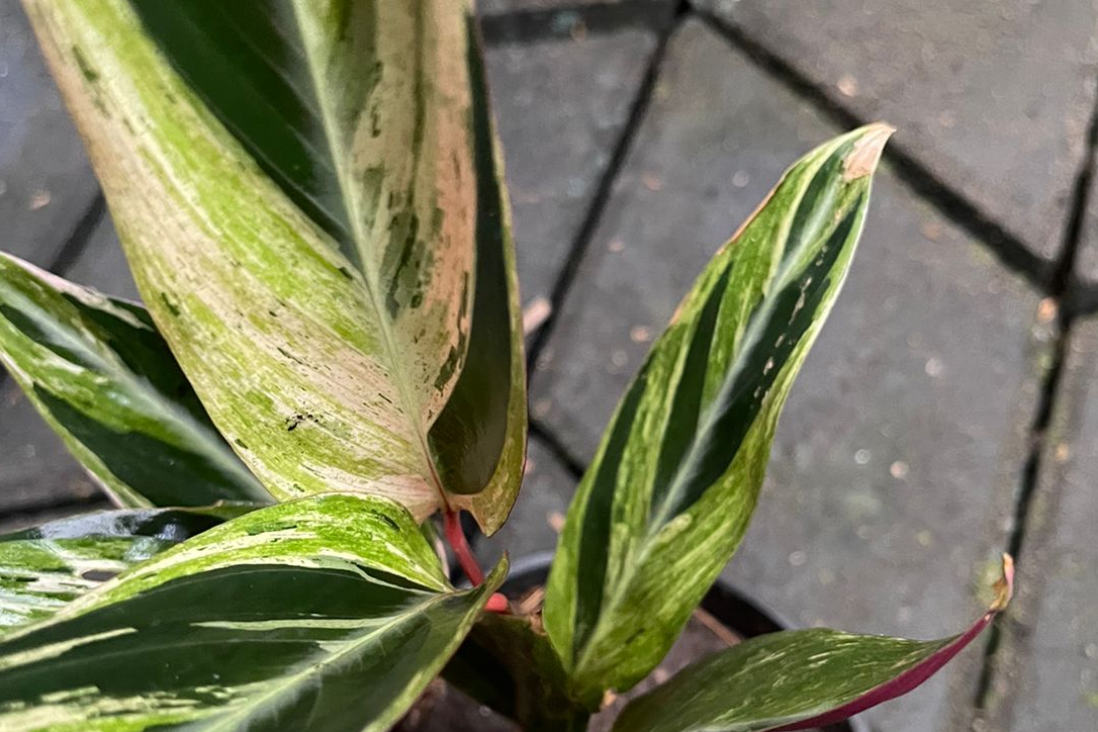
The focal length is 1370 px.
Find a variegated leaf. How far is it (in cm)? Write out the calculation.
Location: (705, 427)
Opposite edges: (573, 689), (870, 126)
Size in the image = sqrt((870 - 573)**2 + (689 - 126)**2) = 637 px
Real size ~ 10.5 cm
Depth = focal length * real size / size in the image = 1370 * 10.5 / 637 = 22.6 cm
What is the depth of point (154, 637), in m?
0.150
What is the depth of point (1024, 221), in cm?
39.6
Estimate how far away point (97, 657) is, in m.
0.146
